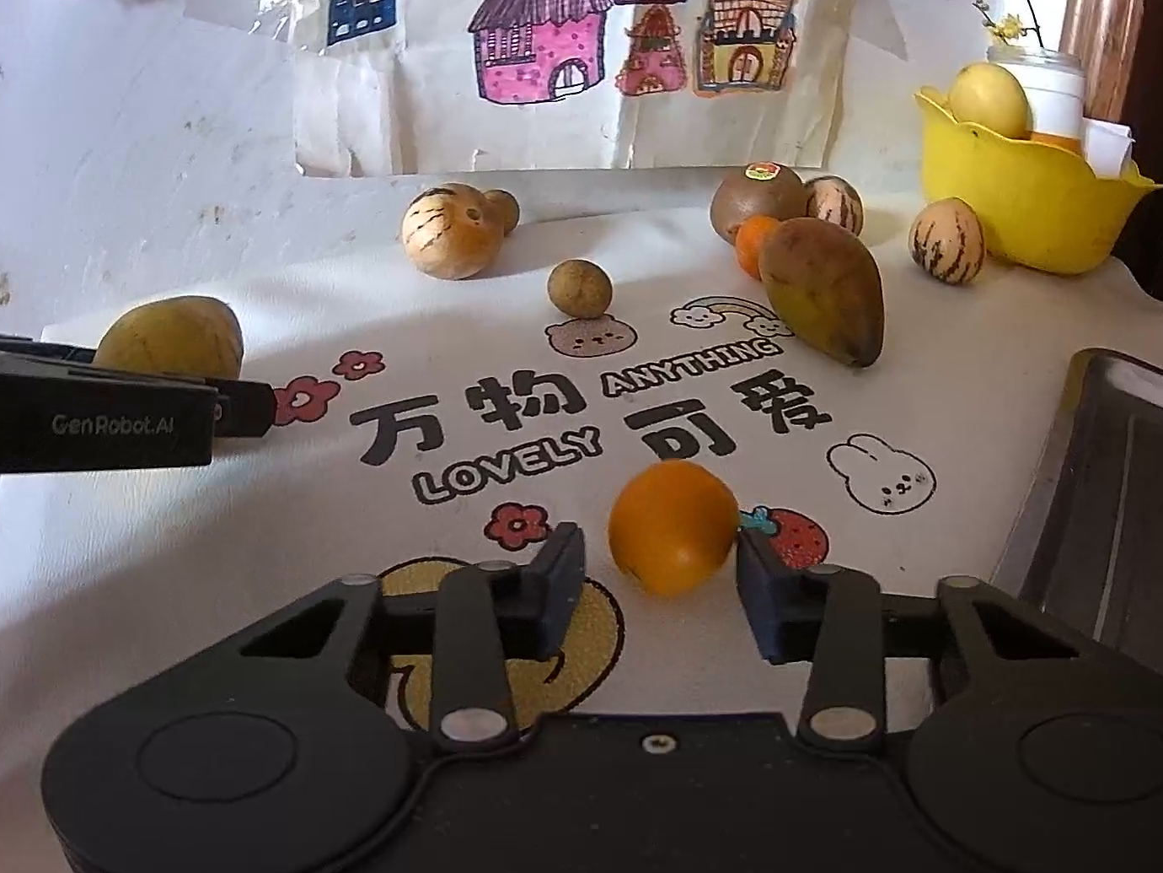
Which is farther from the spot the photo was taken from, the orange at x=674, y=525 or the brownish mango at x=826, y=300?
The brownish mango

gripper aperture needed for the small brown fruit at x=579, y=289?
Approximately 0.03 meters

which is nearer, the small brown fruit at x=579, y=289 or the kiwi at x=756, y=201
The small brown fruit

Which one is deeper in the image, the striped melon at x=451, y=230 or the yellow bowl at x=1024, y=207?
The yellow bowl

